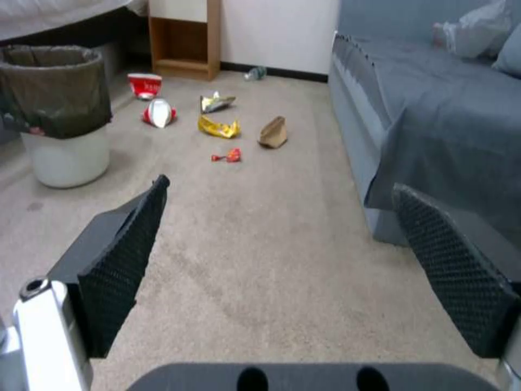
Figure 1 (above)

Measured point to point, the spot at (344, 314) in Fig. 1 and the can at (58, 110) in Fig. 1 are 0.776m apart.
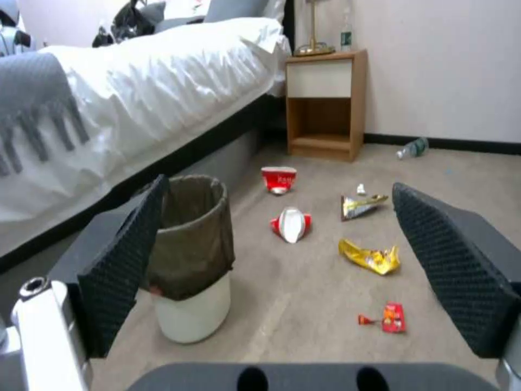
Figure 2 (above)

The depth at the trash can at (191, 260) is 0.569m.
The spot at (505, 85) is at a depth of 1.262m.
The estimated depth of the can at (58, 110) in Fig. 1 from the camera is 0.671m.
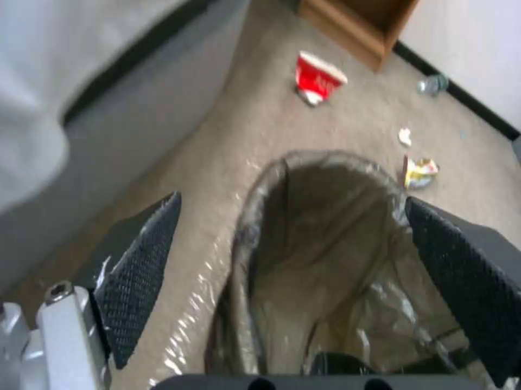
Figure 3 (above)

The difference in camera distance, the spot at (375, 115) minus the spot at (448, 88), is -0.400m.
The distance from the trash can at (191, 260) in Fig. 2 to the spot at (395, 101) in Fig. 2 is 1.421m.
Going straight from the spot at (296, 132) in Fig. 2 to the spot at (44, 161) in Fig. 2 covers 1.295m.
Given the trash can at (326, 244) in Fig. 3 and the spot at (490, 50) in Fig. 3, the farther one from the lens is the spot at (490, 50) in Fig. 3.
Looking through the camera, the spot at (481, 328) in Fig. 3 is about 0.081m away.
